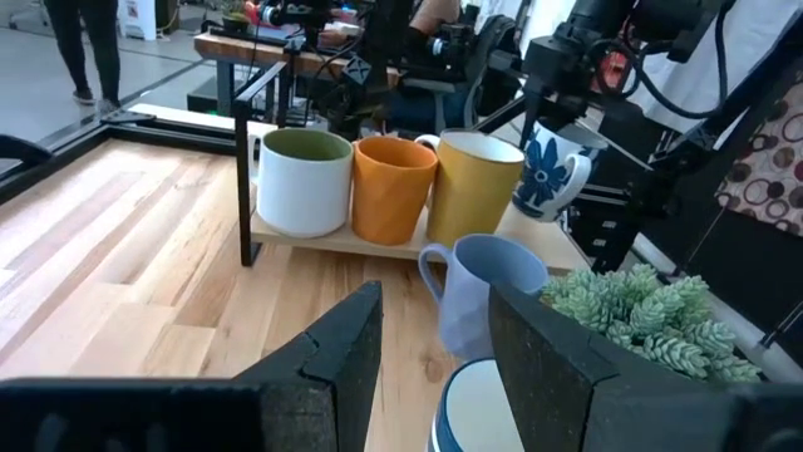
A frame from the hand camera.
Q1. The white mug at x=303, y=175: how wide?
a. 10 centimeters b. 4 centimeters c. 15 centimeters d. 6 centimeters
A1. a

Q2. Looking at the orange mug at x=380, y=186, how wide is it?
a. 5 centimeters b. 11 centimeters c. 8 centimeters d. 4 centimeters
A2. c

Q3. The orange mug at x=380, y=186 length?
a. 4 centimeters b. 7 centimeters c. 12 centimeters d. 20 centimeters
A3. c

